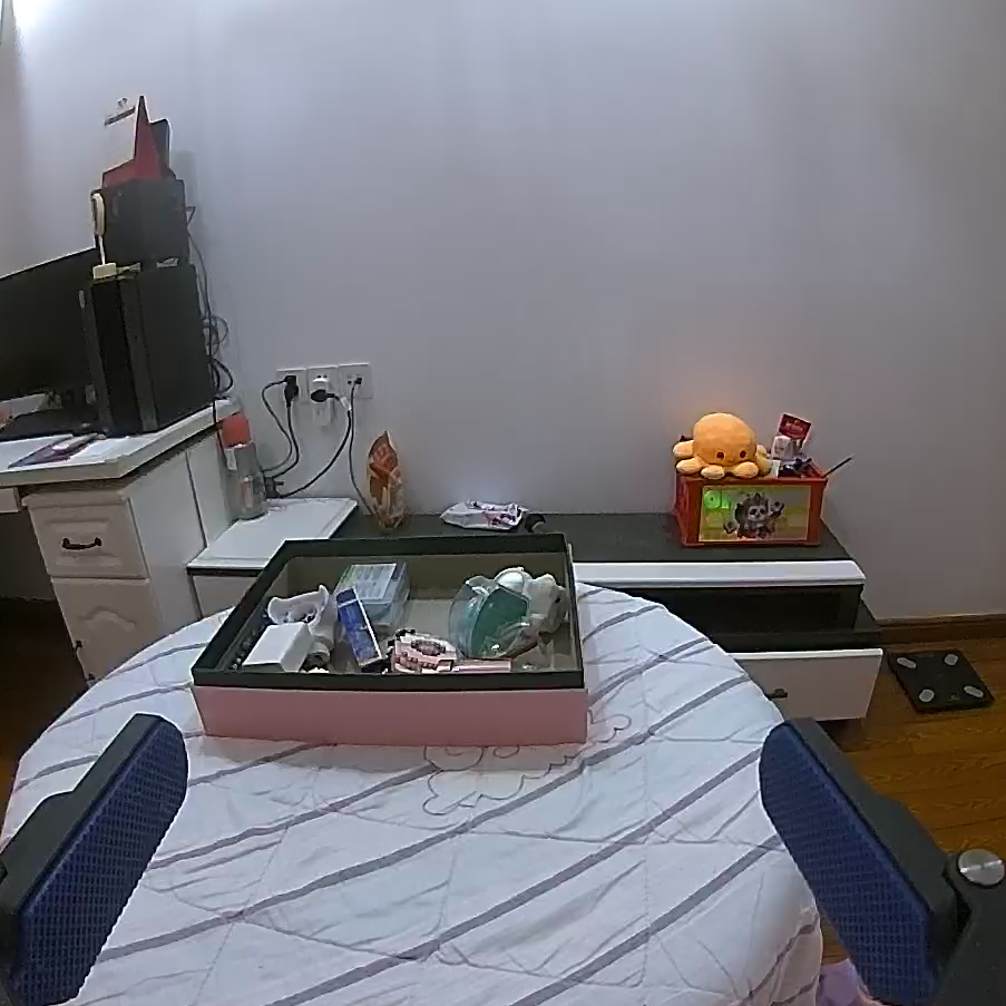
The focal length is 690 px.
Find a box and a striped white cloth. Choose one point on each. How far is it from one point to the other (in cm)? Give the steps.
Box: pixel (534, 703), depth: about 44.2 cm
Striped white cloth: pixel (453, 980), depth: about 28.2 cm
Gap across the image: about 11.6 cm
Depth gap = 44.2 - 28.2 = 16.0 cm
Total distance = sqrt(gap across the image^2 + depth gap^2) = sqrt(11.6^2 + 16.0^2) = 19.8 cm
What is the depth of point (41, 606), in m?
2.10
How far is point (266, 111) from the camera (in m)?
1.42
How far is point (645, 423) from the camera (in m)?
1.59
